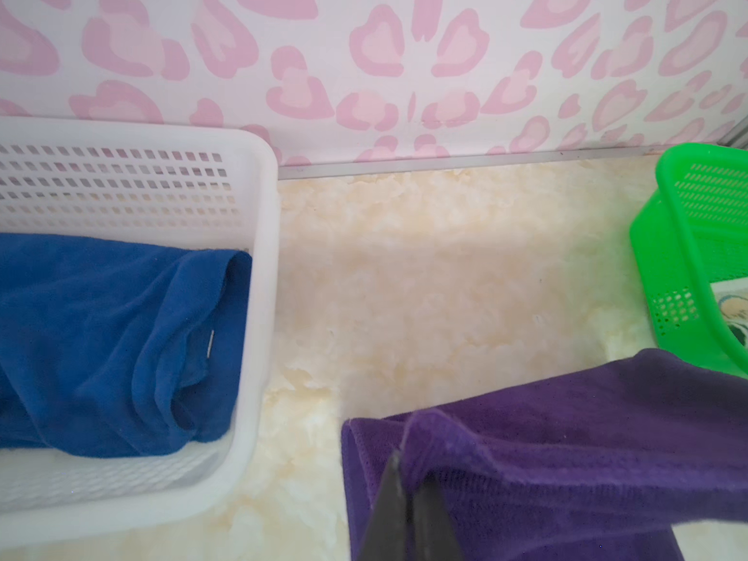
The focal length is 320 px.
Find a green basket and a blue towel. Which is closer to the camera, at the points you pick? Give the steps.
Green basket: at (744, 213), depth: about 43.5 cm
Blue towel: at (88, 320), depth: about 27.1 cm
Depths: 27.1 < 43.5
Answer: blue towel
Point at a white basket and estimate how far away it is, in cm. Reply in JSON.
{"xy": [163, 185], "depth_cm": 30.2}
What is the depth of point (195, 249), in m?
0.33
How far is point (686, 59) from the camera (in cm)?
42.0
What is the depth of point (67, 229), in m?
0.31
